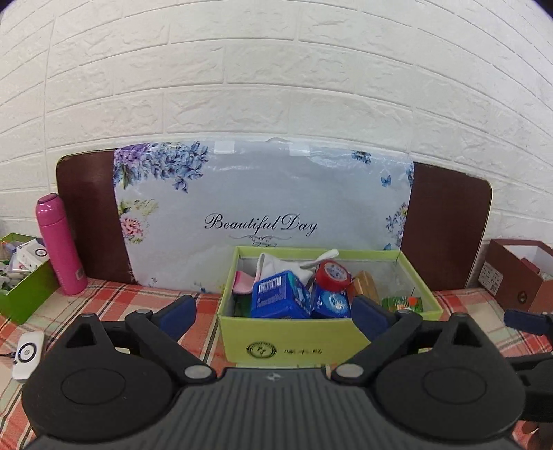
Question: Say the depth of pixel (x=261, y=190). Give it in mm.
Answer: That's 369 millimetres.

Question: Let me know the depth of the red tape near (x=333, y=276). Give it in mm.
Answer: 336 millimetres from the camera.

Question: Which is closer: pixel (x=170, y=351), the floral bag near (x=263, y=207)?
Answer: Pixel (x=170, y=351), I think.

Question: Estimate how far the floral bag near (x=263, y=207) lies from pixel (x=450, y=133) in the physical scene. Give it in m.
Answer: Approximately 0.355 metres.

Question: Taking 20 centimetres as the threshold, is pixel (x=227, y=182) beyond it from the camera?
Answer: Yes.

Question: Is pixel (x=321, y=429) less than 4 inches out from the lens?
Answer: Yes.

